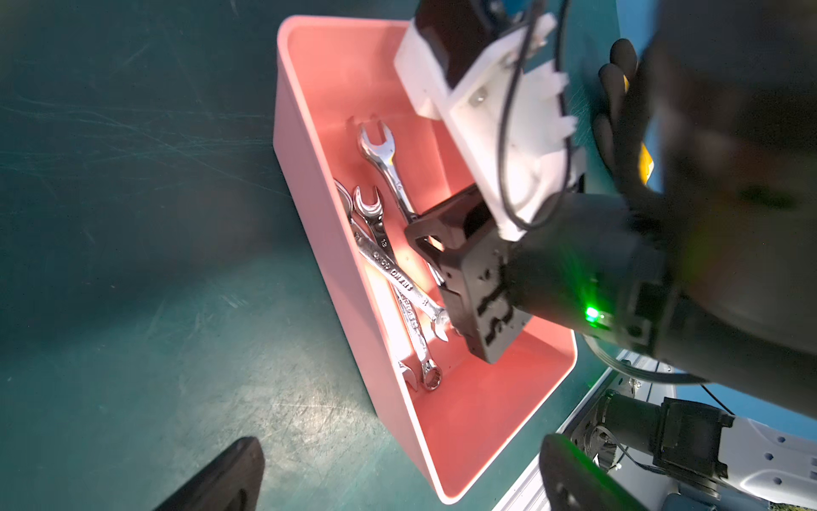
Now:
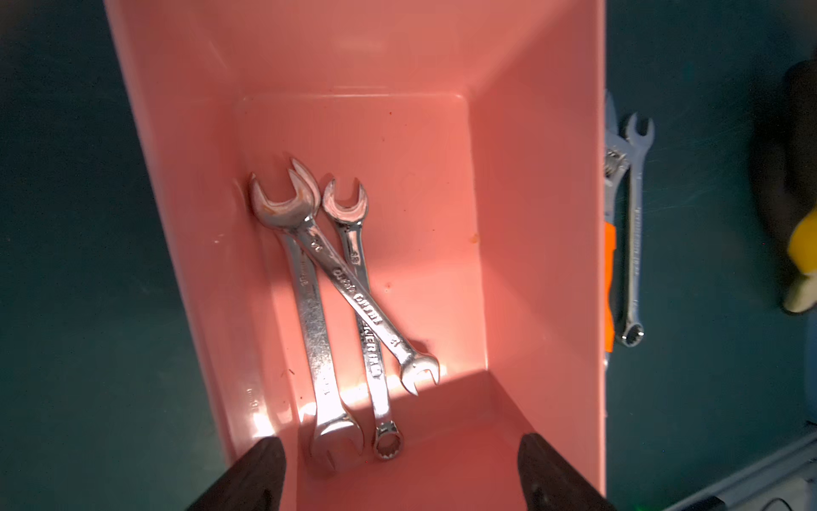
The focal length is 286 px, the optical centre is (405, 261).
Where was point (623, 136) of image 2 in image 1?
hidden
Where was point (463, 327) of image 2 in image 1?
hidden
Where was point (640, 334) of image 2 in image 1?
hidden
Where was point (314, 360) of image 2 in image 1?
hidden
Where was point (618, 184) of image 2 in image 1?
hidden
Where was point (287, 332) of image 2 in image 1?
hidden
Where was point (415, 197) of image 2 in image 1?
[413, 190]
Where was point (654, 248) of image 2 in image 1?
hidden
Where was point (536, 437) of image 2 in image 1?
on the gripper
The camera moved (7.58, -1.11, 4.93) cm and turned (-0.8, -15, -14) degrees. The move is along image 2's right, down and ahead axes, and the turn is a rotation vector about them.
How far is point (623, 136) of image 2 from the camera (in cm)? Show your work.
Same point in image 1: hidden, so can't triangulate
Depth by eye ≈ 22.1 cm
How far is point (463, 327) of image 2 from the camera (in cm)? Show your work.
Same point in image 1: hidden, so can't triangulate
Depth by eye ≈ 20.3 cm
